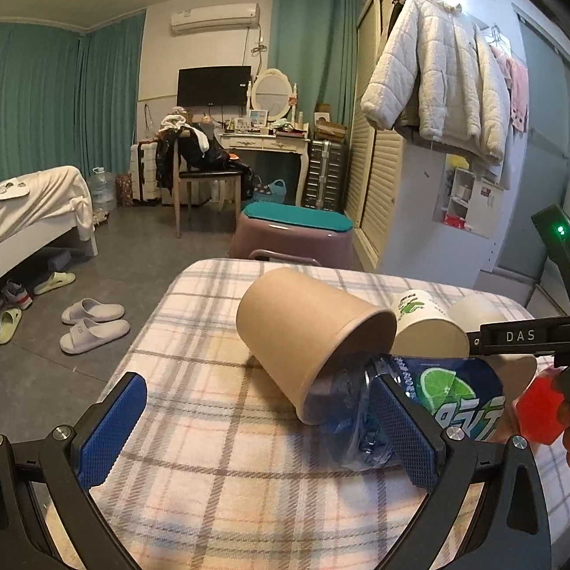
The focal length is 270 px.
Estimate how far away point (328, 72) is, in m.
1.794
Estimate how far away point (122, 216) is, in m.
2.213
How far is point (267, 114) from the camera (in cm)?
206.7
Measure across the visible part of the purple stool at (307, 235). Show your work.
Actual size ≈ 31.3 cm
Edges: (236, 228), (352, 240)
Size in pixels = √((352 − 236)² + (240 − 228)²) = 117 px
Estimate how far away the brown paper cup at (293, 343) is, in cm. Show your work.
Actual size ≈ 7.0 cm
Edges: (266, 371), (345, 292)
Size in pixels = √((345 − 266)² + (371 − 292)²) = 112 px
Distance from the camera = focal length × actual size / size in pixels = 270 × 7.0 / 112 = 16.9 cm
